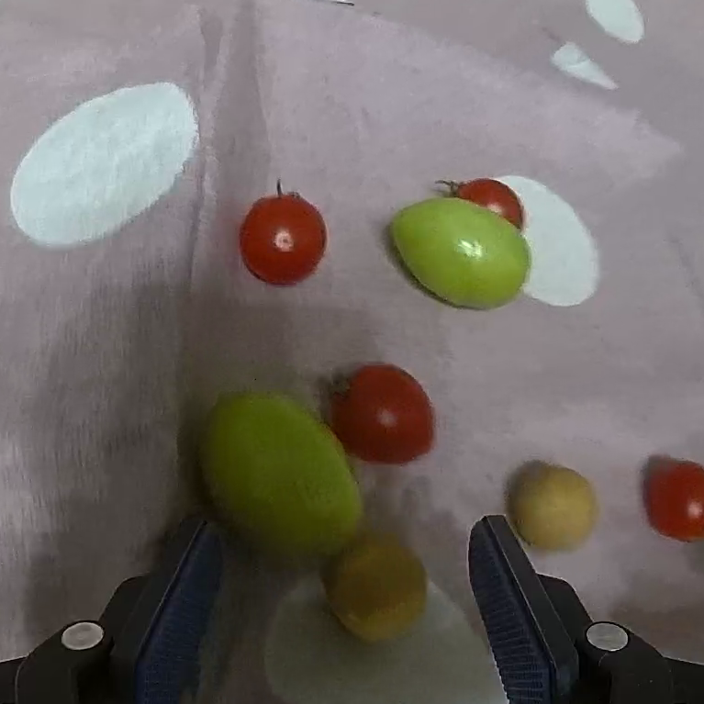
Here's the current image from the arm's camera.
### Would you say the lone tomato @ [282, 240] is wider than 4 centimetres?
(a) No (b) Yes
a

### The tan fruit @ [375, 585] won't move. To reach it, does the lone tomato @ [282, 240] go up or down in the image?
(a) up (b) down
b

